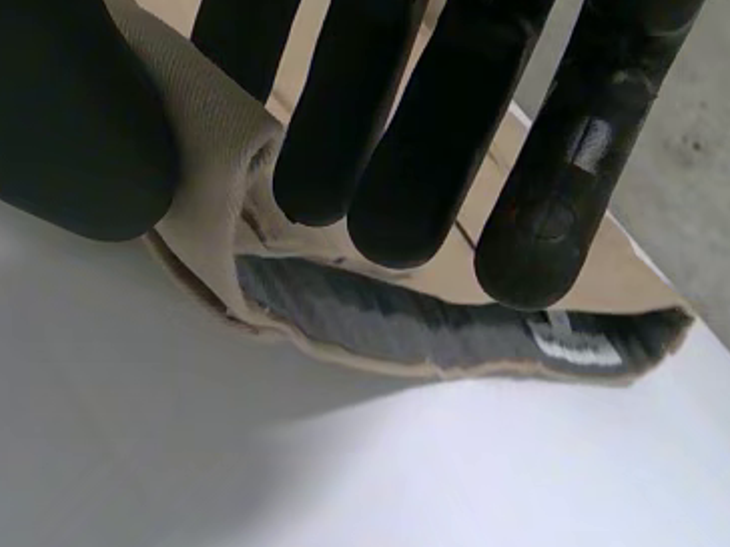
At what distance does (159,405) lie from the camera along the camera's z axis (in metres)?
0.181

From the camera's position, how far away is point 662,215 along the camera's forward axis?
631mm

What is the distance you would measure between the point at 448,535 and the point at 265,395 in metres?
0.068

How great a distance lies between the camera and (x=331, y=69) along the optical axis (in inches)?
5.38

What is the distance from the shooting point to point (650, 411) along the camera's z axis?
399 millimetres

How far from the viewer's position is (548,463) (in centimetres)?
29.4

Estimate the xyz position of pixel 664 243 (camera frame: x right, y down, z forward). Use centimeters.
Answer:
(22.9, -2.3, 63.4)

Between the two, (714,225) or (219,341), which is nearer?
(219,341)

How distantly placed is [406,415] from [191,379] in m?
0.082

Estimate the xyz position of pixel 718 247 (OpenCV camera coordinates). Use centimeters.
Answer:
(26.2, -1.9, 61.7)

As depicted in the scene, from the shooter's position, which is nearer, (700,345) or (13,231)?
(13,231)

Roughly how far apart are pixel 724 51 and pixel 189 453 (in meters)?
0.548

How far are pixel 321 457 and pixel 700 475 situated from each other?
25.4 cm

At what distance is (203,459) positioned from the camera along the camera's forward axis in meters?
0.180

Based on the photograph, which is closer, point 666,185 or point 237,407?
point 237,407

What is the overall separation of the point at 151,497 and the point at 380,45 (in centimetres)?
10.3

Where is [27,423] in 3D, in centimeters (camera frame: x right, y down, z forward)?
(-6.9, 3.1, 15.5)

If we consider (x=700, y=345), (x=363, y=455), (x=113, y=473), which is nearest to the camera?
(x=113, y=473)

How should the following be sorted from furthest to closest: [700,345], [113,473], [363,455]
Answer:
[700,345] > [363,455] > [113,473]

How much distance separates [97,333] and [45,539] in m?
0.053

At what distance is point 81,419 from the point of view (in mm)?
164

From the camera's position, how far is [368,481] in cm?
21.8

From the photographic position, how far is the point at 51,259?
18.6 centimetres
